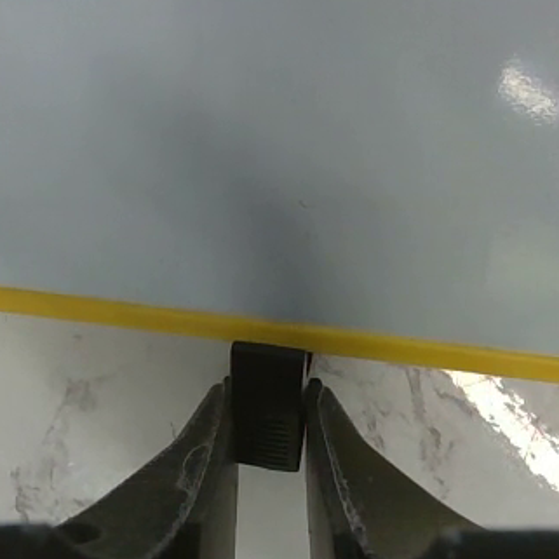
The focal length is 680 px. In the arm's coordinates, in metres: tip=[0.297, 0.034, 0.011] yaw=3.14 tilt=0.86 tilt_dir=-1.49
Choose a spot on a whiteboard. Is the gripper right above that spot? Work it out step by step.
Whiteboard: pixel (530, 121)
Going straight down, the gripper lands at: (272, 404)
Error right in the image ≈ 0.042 m
Error up in the image ≈ 0.048 m
Image right, in the arm's axes = (cos(yaw), sin(yaw)) = (cos(3.14), sin(3.14)) = (-1.000, 0.002)
Image up, in the arm's axes = (-sin(yaw), cos(yaw)) = (-0.002, -1.000)
Move = error right · image right + error up · image up = 0.042 · (-1.000, 0.002) + 0.048 · (-0.002, -1.000) = (-0.042, -0.048) m
New position = tip + move = (0.297, 0.034) + (-0.042, -0.048) = (0.255, -0.014) m
Distance to move = √((-0.042)² + (-0.048)²) = 0.064 m
Lined up (within 0.02 m)? 0.064 ≥ 0.02, so no
